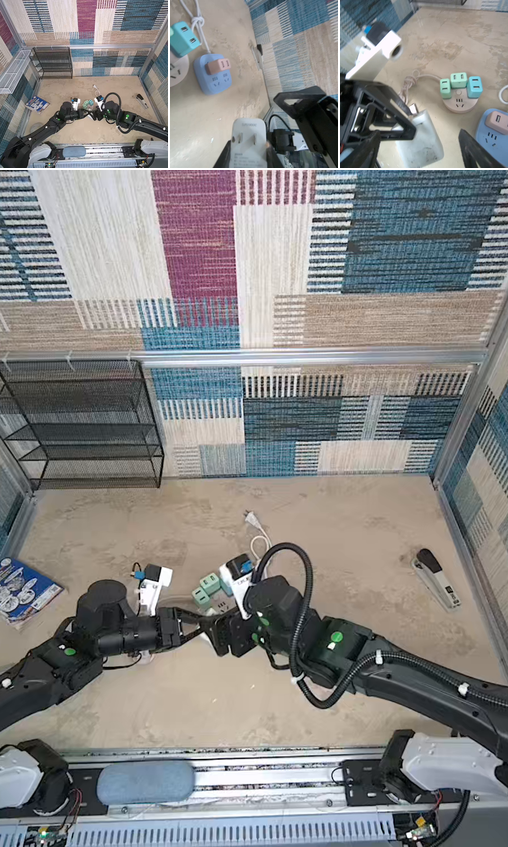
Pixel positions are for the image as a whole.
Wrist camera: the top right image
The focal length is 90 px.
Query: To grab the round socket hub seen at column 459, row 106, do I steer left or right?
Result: Right.
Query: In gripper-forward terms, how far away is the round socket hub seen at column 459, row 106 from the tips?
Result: 138 millimetres.
